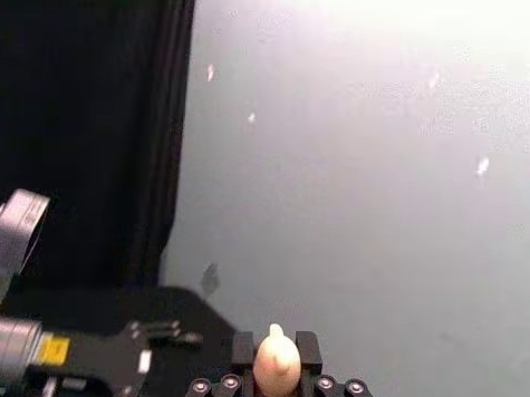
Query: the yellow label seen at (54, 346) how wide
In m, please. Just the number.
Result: 0.022
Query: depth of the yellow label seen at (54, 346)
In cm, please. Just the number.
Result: 37.6
